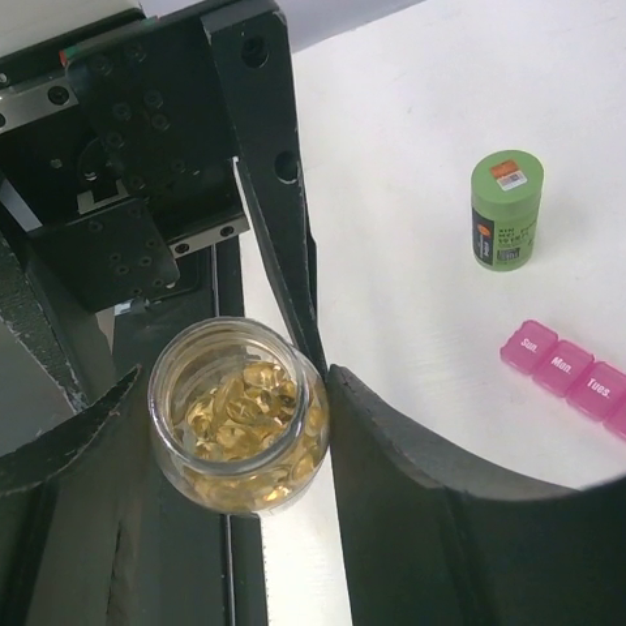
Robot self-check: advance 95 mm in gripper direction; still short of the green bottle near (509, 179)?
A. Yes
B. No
A
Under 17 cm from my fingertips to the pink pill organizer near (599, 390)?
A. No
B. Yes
A
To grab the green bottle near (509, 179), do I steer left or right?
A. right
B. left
A
